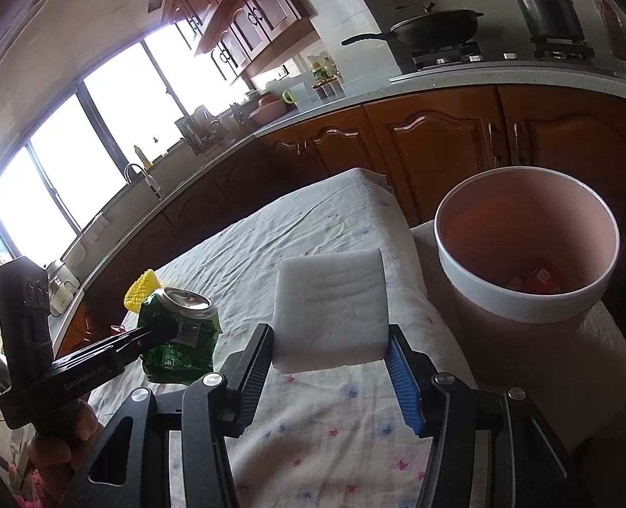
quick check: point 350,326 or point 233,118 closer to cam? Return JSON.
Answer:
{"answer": "point 350,326"}
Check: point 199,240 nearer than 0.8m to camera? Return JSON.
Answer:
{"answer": false}
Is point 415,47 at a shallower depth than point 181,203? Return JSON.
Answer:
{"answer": true}
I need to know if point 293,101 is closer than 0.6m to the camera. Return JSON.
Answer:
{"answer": false}
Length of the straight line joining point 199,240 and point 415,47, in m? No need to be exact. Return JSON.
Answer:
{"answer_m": 1.4}
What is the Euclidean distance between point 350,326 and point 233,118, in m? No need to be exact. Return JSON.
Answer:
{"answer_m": 2.0}
